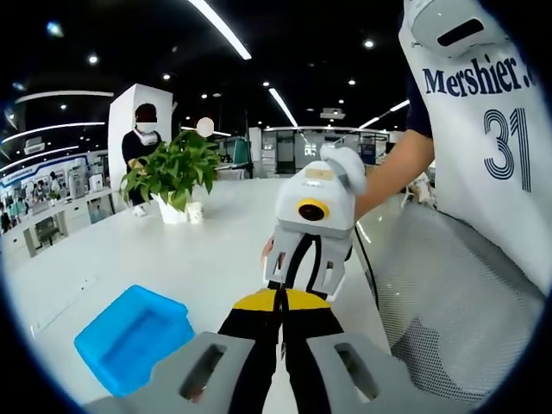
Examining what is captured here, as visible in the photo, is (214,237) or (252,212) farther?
(252,212)

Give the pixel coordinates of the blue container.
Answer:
(134, 337)

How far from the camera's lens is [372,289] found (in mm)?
281

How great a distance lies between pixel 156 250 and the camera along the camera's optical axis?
415 mm

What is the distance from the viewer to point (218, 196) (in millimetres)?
1085

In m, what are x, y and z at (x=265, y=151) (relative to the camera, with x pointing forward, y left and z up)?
(5.125, 0.408, 1.658)

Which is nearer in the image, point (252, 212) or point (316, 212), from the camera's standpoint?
point (316, 212)

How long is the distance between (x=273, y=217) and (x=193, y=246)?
0.31 metres

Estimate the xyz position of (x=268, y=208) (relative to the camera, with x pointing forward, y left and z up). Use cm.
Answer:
(78.9, 4.6, 0.0)

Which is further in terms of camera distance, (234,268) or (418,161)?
(234,268)

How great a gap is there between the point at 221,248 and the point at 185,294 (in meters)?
0.18

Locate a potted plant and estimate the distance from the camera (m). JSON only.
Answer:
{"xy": [173, 172], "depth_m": 0.471}

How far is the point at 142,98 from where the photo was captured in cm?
199.8

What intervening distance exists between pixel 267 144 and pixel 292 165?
0.95 metres

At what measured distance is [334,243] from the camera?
0.590ft

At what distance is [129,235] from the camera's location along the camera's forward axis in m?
0.50

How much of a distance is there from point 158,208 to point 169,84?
10.499ft

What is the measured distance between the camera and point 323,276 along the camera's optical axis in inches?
6.48

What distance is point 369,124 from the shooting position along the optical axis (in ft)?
15.24
